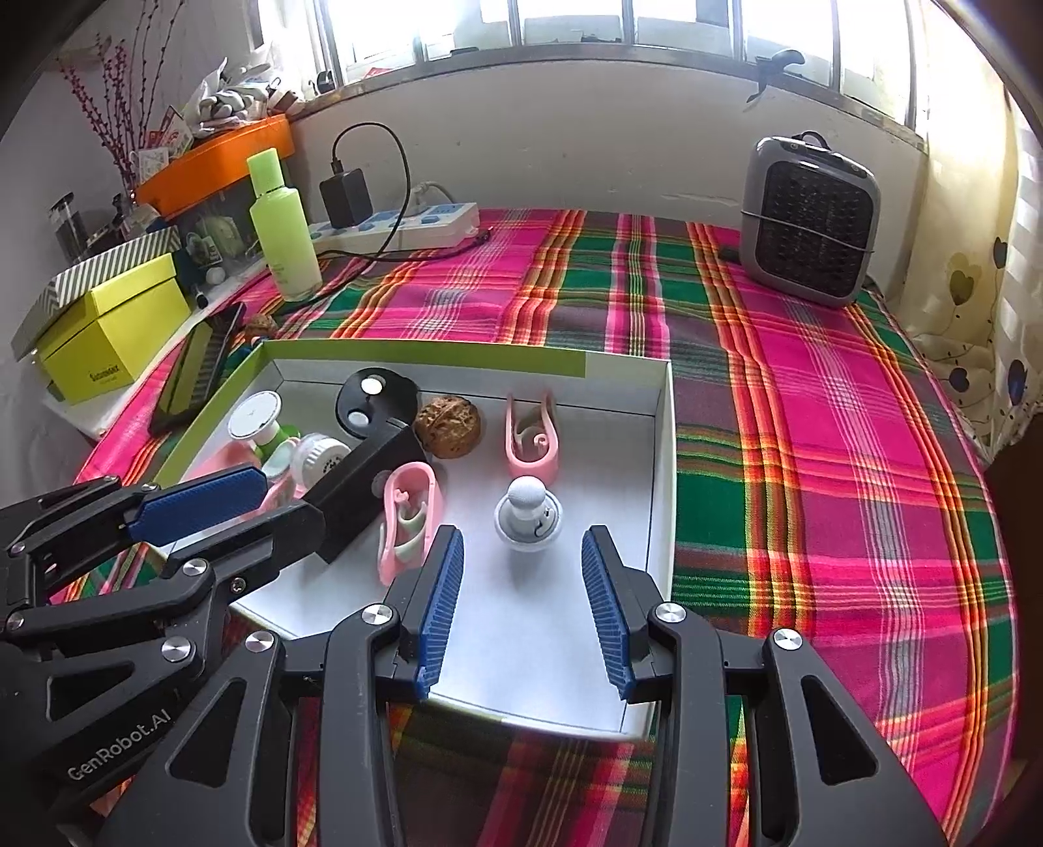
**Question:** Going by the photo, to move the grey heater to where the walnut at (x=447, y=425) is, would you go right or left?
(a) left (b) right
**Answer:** (a)

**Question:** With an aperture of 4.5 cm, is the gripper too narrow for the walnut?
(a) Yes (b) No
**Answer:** (b)

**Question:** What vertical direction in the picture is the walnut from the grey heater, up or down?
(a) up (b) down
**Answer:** (b)

